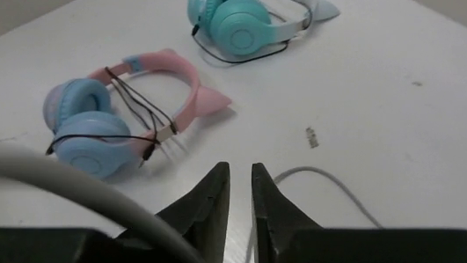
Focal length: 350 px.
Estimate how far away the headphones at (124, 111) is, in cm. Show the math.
True size: about 19.0 cm
Opposite edges: (51, 145), (198, 78)
Size in the image = sqrt((198 - 51)^2 + (145 - 78)^2) = 162 px
Distance = focal length * true size / size in the image = 350 * 19.0 / 162 = 41.0 cm
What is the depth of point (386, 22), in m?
0.54
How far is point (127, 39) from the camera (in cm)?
58.5
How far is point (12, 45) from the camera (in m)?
0.61
